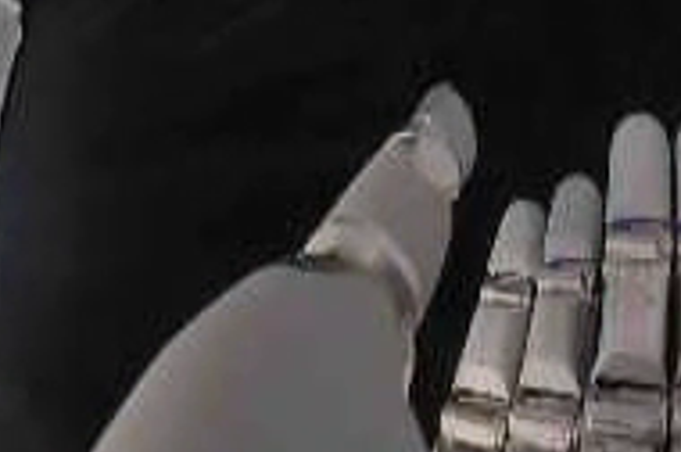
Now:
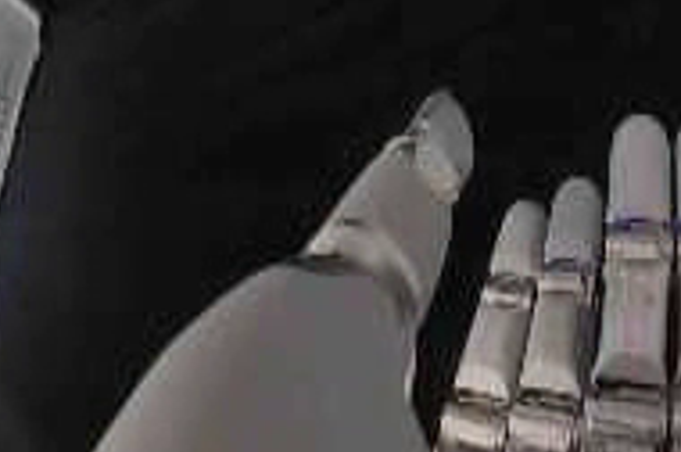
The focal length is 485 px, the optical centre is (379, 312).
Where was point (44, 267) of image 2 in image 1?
[35, 250]
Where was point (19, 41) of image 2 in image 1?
[0, 29]
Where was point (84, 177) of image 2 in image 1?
[71, 158]
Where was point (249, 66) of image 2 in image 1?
[231, 35]
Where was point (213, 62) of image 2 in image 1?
[195, 34]
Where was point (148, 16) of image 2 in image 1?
out of view
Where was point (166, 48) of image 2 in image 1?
[148, 24]
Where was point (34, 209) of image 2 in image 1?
[22, 195]
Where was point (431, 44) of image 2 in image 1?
[412, 2]
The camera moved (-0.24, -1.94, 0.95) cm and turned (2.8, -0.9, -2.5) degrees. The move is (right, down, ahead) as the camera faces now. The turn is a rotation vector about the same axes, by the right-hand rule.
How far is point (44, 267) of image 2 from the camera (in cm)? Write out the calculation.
In image 1: (35, 250)
Lens distortion: too large to triangulate
Depth ≈ 102.1 cm
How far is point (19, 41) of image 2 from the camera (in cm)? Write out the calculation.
In image 1: (0, 29)
Lens distortion: too large to triangulate
Depth ≈ 130.1 cm
